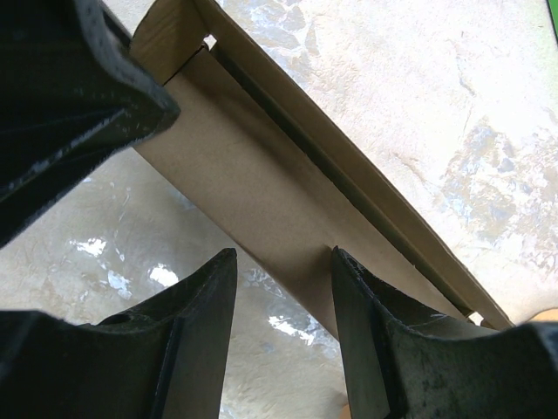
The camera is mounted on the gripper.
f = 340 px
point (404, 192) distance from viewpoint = 255 millimetres
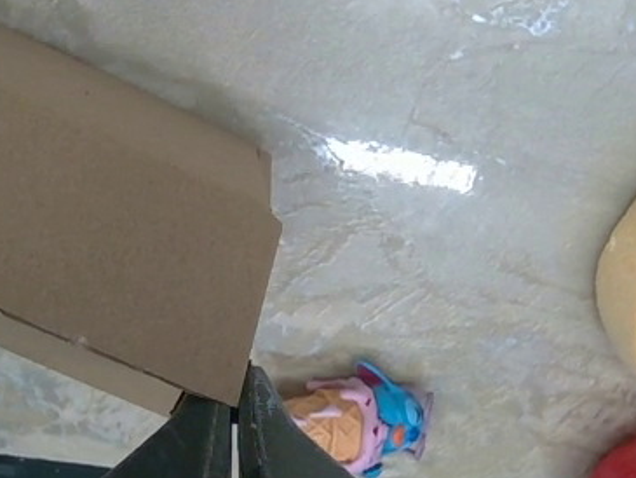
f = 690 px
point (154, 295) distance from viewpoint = 128 millimetres
